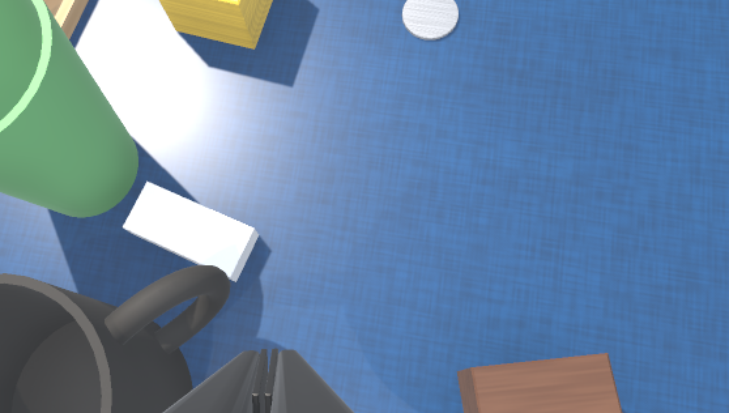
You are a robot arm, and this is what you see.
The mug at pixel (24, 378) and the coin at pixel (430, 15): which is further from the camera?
the coin
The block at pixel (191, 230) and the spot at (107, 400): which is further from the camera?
the block at pixel (191, 230)
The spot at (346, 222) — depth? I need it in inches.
about 11.5 in
